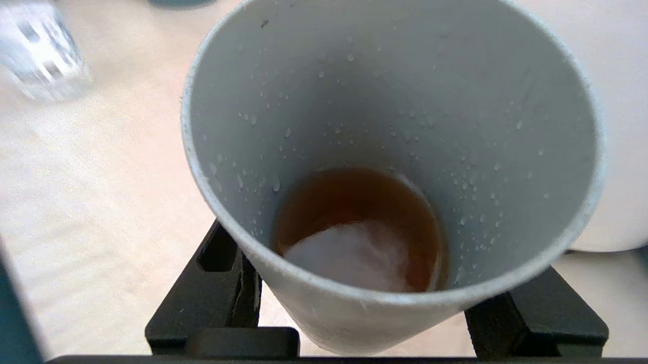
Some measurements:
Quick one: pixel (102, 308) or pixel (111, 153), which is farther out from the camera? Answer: Pixel (111, 153)
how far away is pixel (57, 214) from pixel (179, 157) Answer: 10.4 cm
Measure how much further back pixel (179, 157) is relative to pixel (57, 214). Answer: 5.2 cm
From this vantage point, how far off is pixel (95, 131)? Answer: 33.2 cm
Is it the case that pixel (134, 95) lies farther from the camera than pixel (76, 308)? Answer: Yes
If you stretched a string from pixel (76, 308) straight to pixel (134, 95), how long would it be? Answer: 25.7 cm
